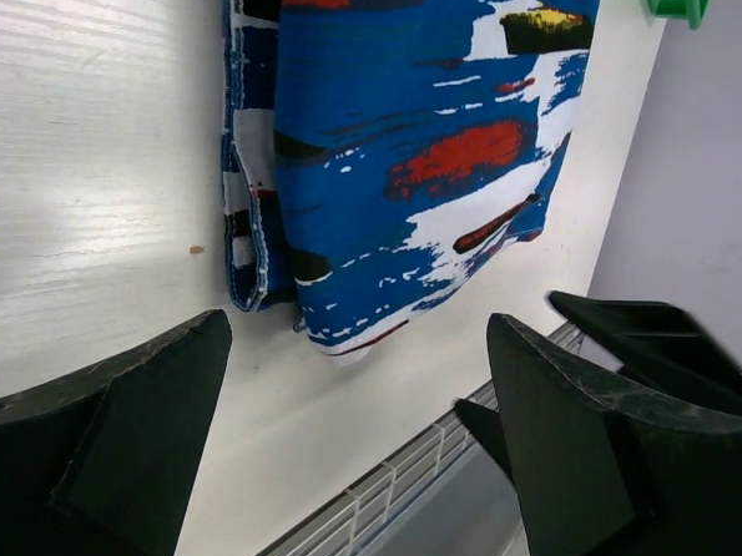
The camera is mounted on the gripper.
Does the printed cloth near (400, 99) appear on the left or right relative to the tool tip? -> Right!
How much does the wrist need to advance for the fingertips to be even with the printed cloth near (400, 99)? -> About 10.8 cm, forward only.
